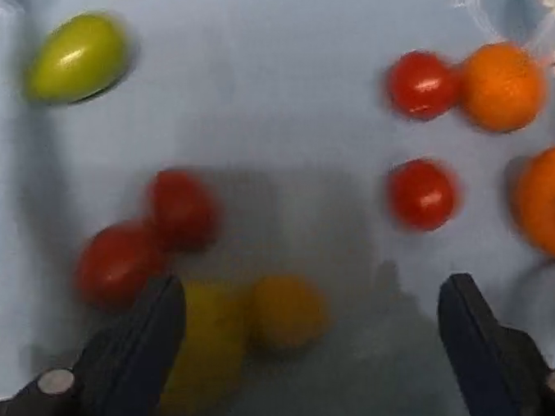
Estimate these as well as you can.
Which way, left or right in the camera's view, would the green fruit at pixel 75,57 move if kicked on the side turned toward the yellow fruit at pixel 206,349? left
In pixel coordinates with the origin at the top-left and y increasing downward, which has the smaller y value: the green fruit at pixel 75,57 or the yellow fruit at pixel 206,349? the green fruit
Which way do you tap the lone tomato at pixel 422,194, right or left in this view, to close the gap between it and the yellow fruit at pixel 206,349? left
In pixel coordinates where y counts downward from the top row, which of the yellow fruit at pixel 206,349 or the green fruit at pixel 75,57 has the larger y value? the yellow fruit
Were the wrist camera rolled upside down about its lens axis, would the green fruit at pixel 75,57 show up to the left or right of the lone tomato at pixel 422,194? right
